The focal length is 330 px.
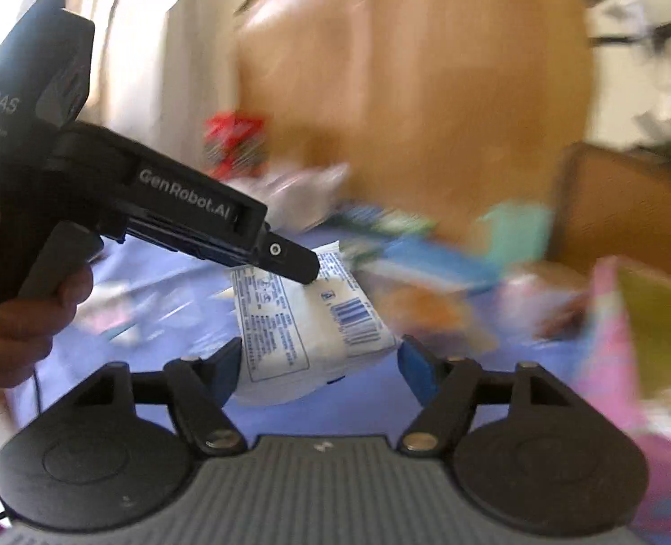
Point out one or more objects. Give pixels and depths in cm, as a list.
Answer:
- red box (234,141): 54.4 cm

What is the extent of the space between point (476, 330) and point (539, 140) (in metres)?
0.363

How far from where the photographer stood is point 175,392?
0.069 meters

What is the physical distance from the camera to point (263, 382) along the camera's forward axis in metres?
0.128

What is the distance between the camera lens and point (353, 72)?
56.8 centimetres

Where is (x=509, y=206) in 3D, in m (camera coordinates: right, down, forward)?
(0.266, -0.098, 0.455)

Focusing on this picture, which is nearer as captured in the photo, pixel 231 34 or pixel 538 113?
pixel 538 113

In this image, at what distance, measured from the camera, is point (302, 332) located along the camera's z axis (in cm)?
14.4

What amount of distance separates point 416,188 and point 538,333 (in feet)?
1.226

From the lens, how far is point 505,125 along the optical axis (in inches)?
18.39

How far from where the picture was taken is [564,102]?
39.4 cm

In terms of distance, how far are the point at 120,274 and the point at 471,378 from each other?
0.378 meters

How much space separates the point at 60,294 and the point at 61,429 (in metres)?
0.090

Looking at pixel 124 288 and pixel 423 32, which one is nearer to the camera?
pixel 124 288

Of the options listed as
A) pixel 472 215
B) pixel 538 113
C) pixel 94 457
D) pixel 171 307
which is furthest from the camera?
pixel 472 215

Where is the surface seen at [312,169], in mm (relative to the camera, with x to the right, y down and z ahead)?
(-44, -202, 636)

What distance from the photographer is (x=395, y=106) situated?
0.554 m

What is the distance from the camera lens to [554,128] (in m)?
0.422
